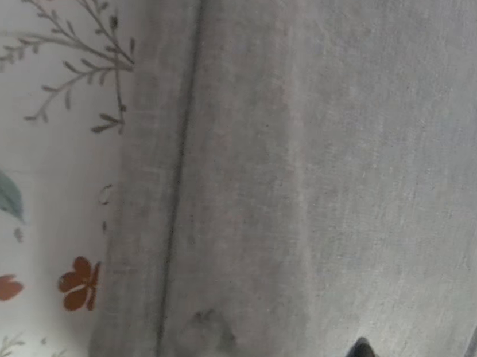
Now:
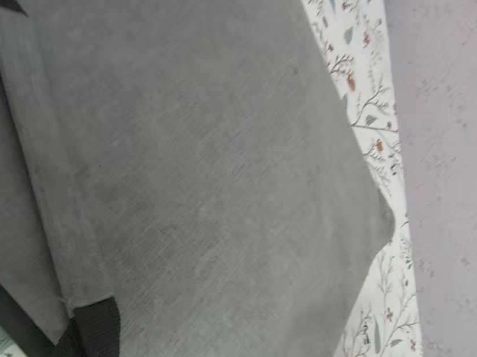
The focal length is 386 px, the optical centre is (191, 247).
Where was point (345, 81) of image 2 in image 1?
hidden
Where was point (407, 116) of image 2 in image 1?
hidden
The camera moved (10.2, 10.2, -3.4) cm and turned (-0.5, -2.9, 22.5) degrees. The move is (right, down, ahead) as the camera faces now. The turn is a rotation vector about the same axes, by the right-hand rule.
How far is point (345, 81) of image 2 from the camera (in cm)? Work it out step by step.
Same point in image 1: hidden, so can't triangulate
Depth ≈ 35.8 cm
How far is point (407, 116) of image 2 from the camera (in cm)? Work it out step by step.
Same point in image 1: hidden, so can't triangulate
Depth ≈ 52.7 cm
